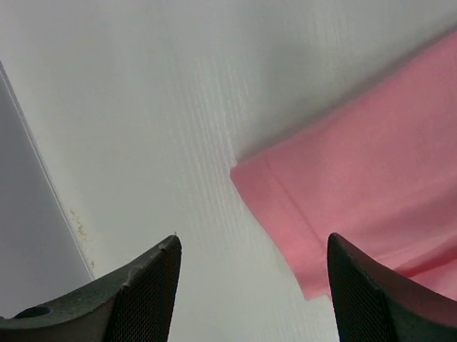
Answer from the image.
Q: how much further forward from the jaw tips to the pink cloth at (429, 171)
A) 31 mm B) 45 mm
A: B
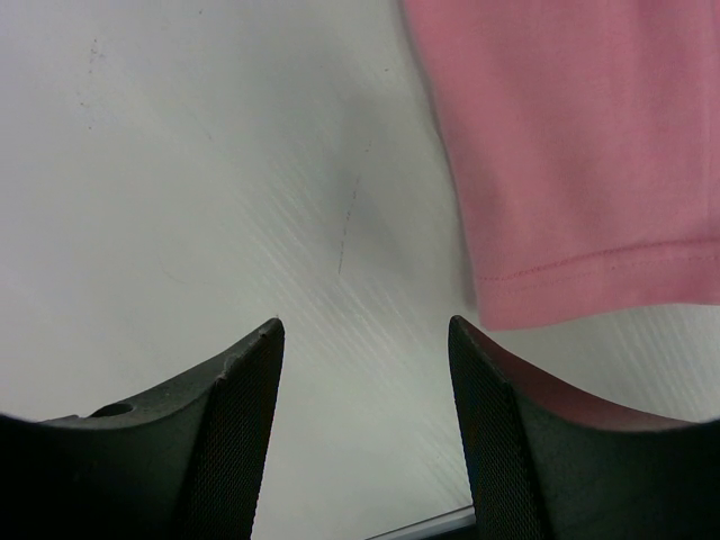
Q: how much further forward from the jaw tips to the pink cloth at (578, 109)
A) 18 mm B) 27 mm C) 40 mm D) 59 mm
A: D
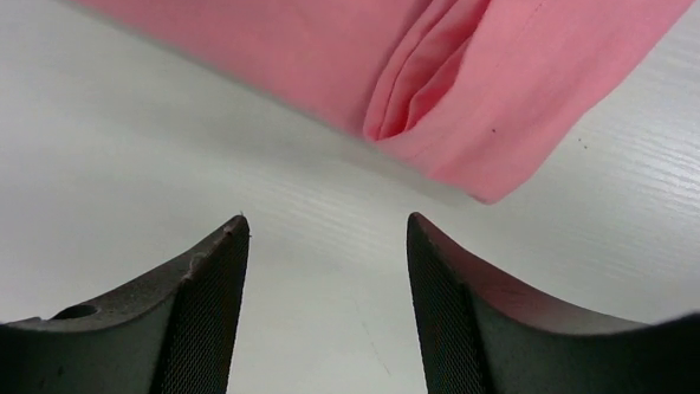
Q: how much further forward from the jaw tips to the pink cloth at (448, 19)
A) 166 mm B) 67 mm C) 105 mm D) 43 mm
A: B
